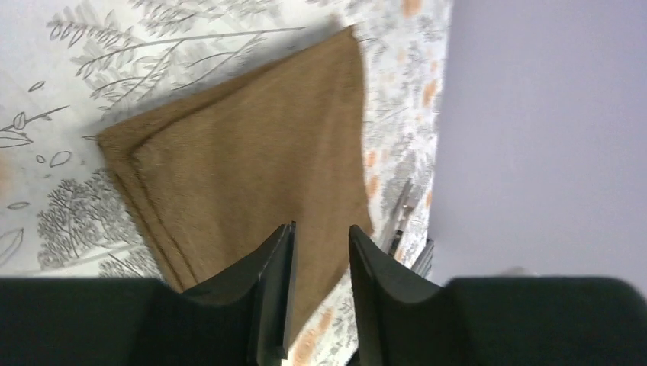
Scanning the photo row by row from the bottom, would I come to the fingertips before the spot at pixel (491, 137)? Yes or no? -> Yes.
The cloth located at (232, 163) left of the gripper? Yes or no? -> Yes
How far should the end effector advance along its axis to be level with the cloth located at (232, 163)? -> The fingertips would draw even with the cloth located at (232, 163) after a forward move of 2.2 inches.
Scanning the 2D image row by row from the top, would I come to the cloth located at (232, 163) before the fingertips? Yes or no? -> Yes.
